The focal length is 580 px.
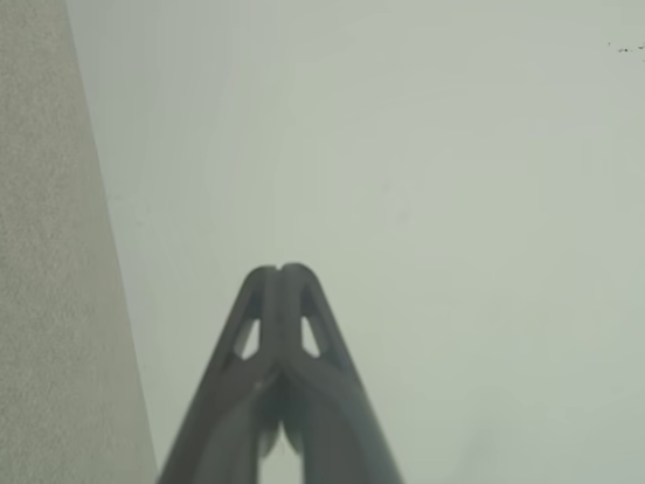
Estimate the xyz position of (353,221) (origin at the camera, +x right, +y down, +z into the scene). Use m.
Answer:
(0.036, -0.024, 0.693)

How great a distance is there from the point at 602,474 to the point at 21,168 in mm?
948

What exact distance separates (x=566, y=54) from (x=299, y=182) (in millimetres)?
314

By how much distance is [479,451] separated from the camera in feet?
3.059

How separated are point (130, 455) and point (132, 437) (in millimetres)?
14

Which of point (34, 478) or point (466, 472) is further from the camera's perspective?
point (466, 472)

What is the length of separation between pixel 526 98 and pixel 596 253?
239 mm

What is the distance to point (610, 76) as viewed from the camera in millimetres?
613

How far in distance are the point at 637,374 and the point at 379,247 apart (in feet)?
1.449

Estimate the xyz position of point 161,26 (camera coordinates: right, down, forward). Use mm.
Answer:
(-161, -216, 563)

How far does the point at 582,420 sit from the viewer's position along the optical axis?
88.6 centimetres

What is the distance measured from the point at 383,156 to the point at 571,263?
0.294 meters

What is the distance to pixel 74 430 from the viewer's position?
33.4 centimetres

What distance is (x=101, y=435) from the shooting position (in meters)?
0.379

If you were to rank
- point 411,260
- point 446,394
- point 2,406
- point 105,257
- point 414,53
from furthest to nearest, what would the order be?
point 446,394
point 411,260
point 414,53
point 105,257
point 2,406

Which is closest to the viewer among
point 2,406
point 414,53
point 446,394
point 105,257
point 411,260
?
point 2,406

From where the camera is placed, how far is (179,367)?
2.668 ft

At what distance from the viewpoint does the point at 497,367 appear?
833 mm

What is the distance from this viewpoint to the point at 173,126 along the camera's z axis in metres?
0.620

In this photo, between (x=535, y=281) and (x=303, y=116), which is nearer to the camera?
(x=303, y=116)

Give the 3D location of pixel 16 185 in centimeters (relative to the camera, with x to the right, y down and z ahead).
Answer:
(-14.6, -2.7, 26.6)

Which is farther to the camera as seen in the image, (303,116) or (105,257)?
(303,116)

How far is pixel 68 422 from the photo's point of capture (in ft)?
1.061
